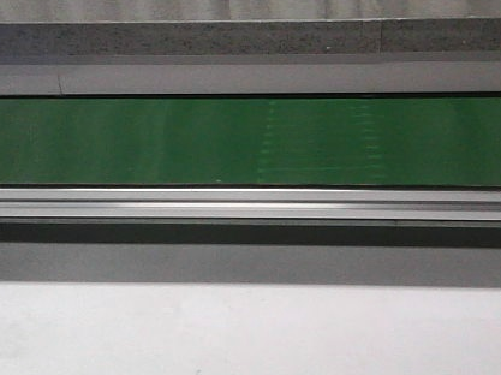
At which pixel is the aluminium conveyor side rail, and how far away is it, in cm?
(207, 204), 36.7 cm
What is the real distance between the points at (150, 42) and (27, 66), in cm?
16.2
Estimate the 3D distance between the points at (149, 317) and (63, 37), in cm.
42.2
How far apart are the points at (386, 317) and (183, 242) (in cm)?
15.6
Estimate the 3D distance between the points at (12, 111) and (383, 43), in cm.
38.1
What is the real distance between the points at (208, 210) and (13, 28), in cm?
42.9
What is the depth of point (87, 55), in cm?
68.4
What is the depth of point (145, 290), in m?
0.375
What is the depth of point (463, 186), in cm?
35.1
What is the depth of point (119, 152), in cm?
40.1
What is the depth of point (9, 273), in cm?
39.1
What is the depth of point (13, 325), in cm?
34.6
